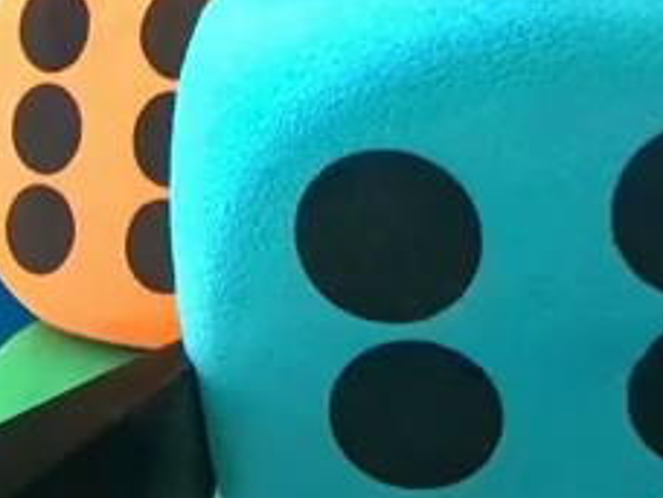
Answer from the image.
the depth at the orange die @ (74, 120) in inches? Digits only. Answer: 7.2
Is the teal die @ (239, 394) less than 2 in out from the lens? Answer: No
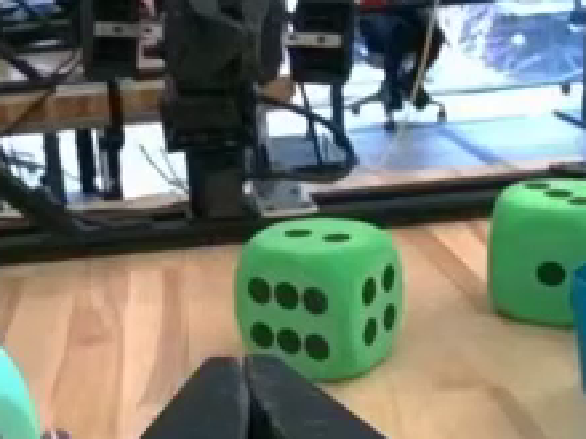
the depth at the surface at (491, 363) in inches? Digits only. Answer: 21.1
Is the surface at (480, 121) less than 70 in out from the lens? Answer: No
